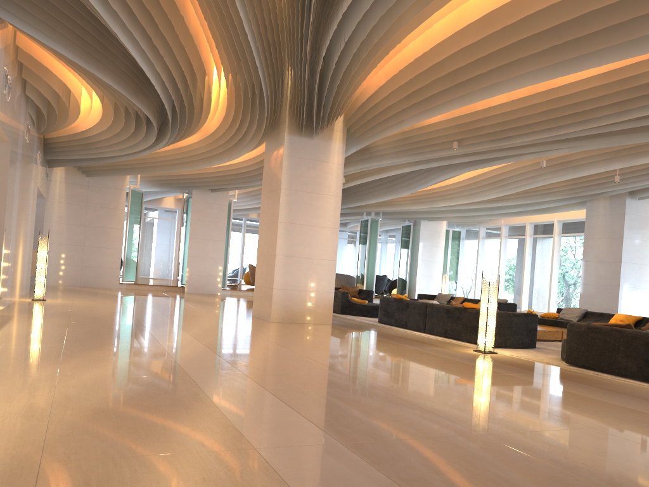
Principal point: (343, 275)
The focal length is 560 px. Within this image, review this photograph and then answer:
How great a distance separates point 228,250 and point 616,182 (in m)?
12.7

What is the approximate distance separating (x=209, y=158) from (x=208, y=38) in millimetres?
6635

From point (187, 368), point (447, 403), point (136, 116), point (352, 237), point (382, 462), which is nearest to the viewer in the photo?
point (382, 462)

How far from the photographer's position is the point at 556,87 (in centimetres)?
833

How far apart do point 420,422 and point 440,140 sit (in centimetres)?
798

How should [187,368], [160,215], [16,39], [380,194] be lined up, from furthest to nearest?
[160,215] > [380,194] > [16,39] > [187,368]

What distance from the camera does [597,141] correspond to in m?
9.42

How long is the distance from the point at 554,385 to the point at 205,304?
32.5 feet

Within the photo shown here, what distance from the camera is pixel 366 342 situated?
840cm

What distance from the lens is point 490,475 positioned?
2.83 meters

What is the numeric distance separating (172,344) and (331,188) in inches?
208

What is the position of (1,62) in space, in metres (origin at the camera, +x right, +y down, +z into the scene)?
(-4.39, -2.73, 7.20)

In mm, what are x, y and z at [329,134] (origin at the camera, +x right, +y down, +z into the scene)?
(-272, -2734, 10837)

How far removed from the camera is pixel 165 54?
24.7 feet

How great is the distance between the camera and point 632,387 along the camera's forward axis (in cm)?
601

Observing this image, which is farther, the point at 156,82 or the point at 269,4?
the point at 156,82

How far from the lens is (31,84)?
9.88 metres

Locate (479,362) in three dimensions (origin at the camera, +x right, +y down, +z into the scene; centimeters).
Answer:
(171, 109, 710)

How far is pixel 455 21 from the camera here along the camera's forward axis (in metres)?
6.63

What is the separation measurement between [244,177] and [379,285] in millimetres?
10903

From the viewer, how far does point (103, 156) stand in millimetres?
14165

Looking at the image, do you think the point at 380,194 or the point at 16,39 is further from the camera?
the point at 380,194

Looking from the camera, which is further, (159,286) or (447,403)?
(159,286)
